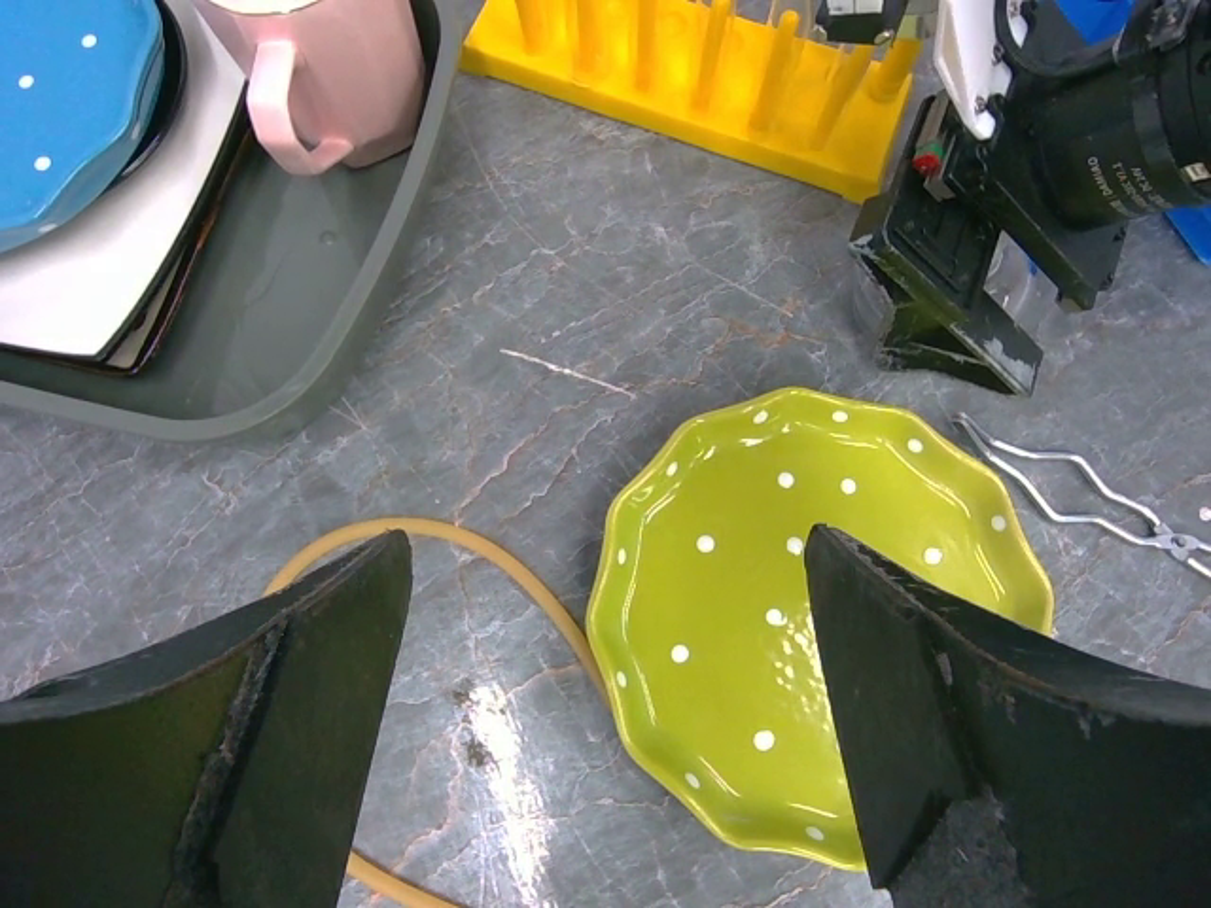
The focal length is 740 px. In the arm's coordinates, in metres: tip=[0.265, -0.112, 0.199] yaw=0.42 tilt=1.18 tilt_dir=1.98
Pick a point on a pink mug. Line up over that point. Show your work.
Pink mug: pixel (333, 67)
Where the gripper would land: (611, 621)
Gap right in the image ≈ -0.113 m
Gap up in the image ≈ 0.219 m
Image right, in the arm's axes = (cos(yaw), sin(yaw)) = (cos(0.42), sin(0.42)) = (0.913, 0.408)
Image up, in the arm's axes = (-sin(yaw), cos(yaw)) = (-0.408, 0.913)
Move = gap right × image right + gap up × image up = -0.113 × (0.913, 0.408) + 0.219 × (-0.408, 0.913) = (-0.193, 0.154) m
Goal = tip + move = (0.265, -0.112) + (-0.193, 0.154) = (0.072, 0.042) m
Length of the move = √((-0.193)² + 0.154²) = 0.247 m
Lined up already (within 0.02 m)? 0.247 ≥ 0.02, so no
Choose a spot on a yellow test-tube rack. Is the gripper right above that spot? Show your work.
Yellow test-tube rack: pixel (725, 84)
Where the gripper would land: (611, 621)
Gap right in the image ≈ 0.061 m
Gap up in the image ≈ 0.272 m
Image right, in the arm's axes = (cos(yaw), sin(yaw)) = (cos(0.42), sin(0.42)) = (0.913, 0.408)
Image up, in the arm's axes = (-sin(yaw), cos(yaw)) = (-0.408, 0.913)
Move = gap right × image right + gap up × image up = 0.061 × (0.913, 0.408) + 0.272 × (-0.408, 0.913) = (-0.055, 0.273) m
Goal = tip + move = (0.265, -0.112) + (-0.055, 0.273) = (0.210, 0.161) m
Length of the move = √((-0.055)² + 0.273²) = 0.278 m
Lined up (within 0.02 m)? 0.278 ≥ 0.02, so no
